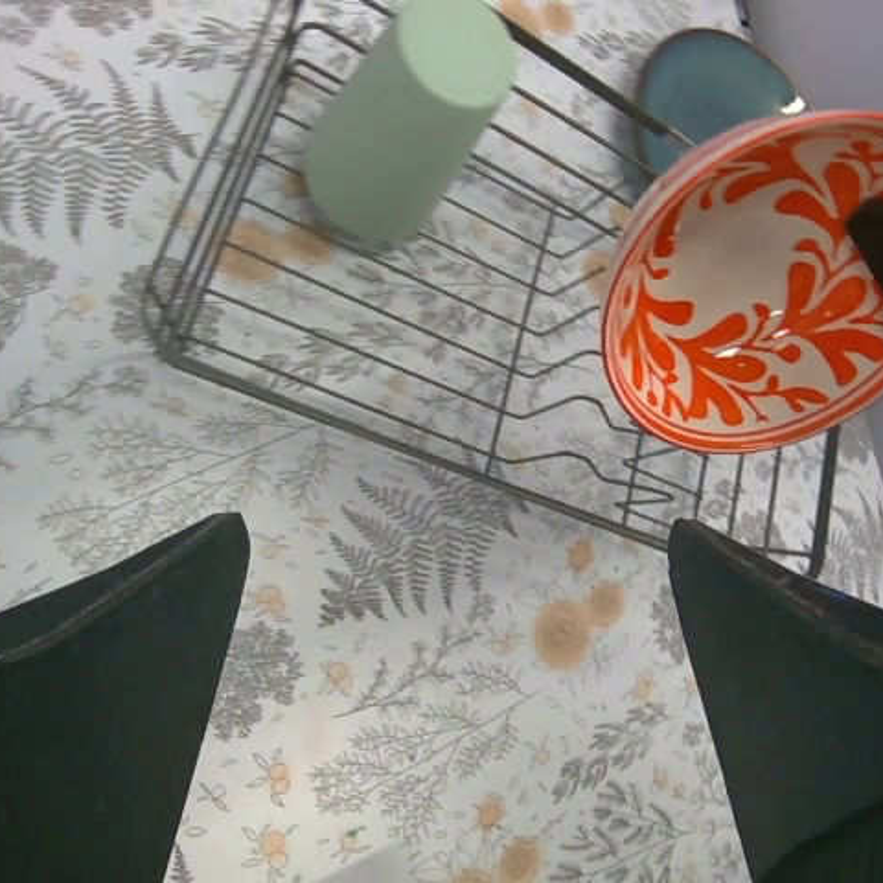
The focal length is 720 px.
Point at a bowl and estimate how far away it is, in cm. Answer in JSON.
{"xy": [747, 330], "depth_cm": 26.2}
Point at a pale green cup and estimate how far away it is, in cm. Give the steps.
Pixel: (392, 138)
Edges: (354, 77), (469, 153)
Size in the image = √((469 − 354)² + (153 − 77)²) = 138 px
Physical size ≈ 6.7 cm
Distance = focal length × physical size ÷ size in the image = 720 × 6.7 ÷ 138 = 35.0 cm
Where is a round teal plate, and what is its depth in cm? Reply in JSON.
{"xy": [707, 81], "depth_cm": 59.9}
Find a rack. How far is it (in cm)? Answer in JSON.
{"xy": [446, 348], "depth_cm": 47.6}
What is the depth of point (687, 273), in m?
0.25
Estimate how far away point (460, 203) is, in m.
0.50
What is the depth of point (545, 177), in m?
0.53
